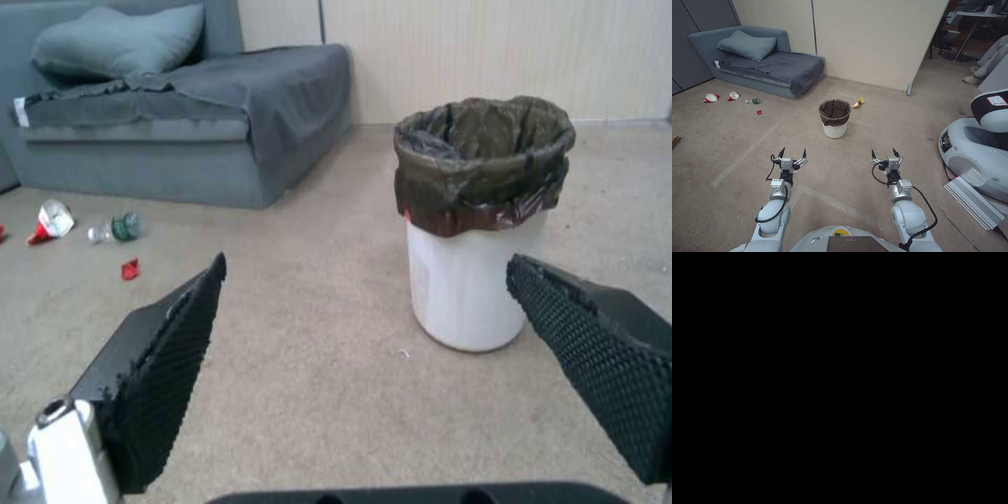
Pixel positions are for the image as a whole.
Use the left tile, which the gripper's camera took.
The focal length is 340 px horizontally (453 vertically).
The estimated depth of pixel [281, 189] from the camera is 114.8cm.
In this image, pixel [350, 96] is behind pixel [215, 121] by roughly 62.4cm.
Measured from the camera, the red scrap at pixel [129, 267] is 87.3cm away.
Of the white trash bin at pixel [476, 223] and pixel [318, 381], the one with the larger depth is pixel [318, 381].
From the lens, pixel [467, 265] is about 48.0cm away.
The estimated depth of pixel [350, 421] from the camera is 47.0cm.
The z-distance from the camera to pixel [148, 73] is 133.6cm.
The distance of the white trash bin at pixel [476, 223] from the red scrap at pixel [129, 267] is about 82.7cm.
